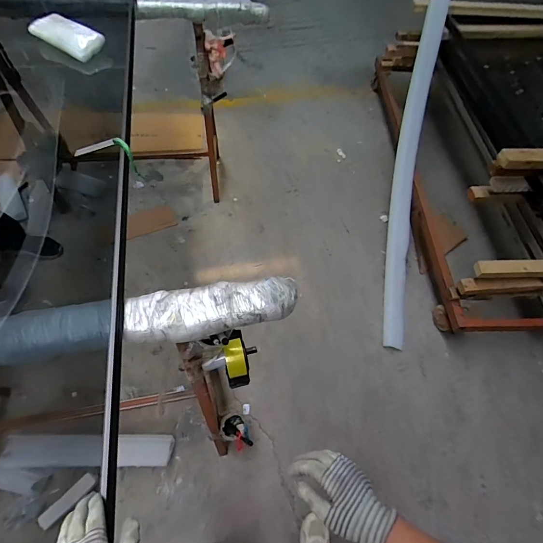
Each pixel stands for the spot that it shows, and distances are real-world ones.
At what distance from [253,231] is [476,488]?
4.726 ft

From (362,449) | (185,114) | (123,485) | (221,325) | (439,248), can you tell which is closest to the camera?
(221,325)

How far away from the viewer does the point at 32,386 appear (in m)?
1.318

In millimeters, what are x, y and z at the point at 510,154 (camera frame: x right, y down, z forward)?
(797, -388, 1136)

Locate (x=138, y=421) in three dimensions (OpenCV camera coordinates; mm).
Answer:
(-510, 580, 1304)

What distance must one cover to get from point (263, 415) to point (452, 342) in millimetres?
934

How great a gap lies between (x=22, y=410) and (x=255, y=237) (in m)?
1.202

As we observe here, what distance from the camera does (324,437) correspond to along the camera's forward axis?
1294 mm

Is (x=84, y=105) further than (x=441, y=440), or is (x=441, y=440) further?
(x=84, y=105)

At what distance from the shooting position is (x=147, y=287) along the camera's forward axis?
5.455 ft

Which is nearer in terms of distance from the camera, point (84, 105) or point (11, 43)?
point (11, 43)

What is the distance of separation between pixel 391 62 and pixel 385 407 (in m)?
2.079

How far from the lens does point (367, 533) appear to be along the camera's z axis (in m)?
0.404

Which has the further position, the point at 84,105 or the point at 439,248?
the point at 84,105

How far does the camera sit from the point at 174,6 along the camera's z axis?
126.8 cm

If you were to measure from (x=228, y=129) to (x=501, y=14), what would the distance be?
1.588 m

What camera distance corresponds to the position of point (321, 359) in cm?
146.9

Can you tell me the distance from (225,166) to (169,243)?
0.631m

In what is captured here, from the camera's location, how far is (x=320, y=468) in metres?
0.436

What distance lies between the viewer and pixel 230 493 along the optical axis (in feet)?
3.933

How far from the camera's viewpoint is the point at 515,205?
1444 mm

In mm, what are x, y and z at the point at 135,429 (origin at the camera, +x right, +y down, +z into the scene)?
(-518, 606, 1294)

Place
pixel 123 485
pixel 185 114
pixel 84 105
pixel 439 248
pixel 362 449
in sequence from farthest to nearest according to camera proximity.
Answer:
pixel 185 114, pixel 84 105, pixel 439 248, pixel 362 449, pixel 123 485
